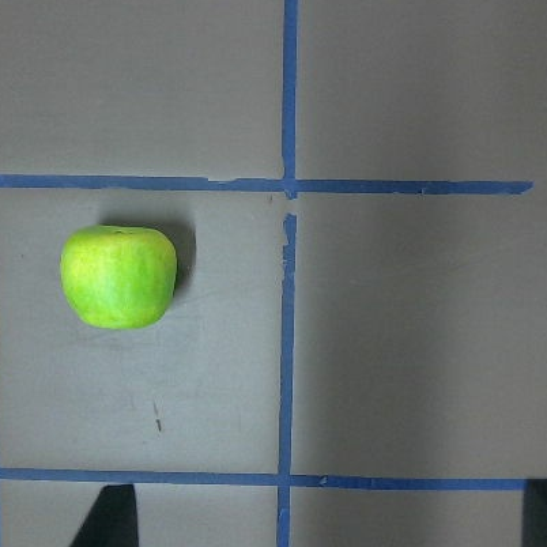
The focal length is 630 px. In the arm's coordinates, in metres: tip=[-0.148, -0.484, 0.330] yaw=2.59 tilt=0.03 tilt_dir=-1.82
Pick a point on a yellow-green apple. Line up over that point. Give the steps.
Yellow-green apple: at (119, 278)
Going straight down, the gripper lands at: (300, 305)
Gap right in the picture ≈ -0.123 m
Gap up in the picture ≈ 0.031 m
Picture right, in the arm's axes = (cos(yaw), sin(yaw)) = (cos(2.59), sin(2.59)) = (-0.852, 0.524)
Picture up, in the arm's axes = (-sin(yaw), cos(yaw)) = (-0.524, -0.852)
Move = gap right · picture right + gap up · picture up = -0.123 · (-0.852, 0.524) + 0.031 · (-0.524, -0.852) = (0.089, -0.091) m
Target = tip + move = (-0.148, -0.484) + (0.089, -0.091) = (-0.059, -0.575) m
Length of the move = √(0.089² + (-0.091)²) = 0.127 m
Lined up already (within 0.02 m)? 0.127 ≥ 0.02, so no
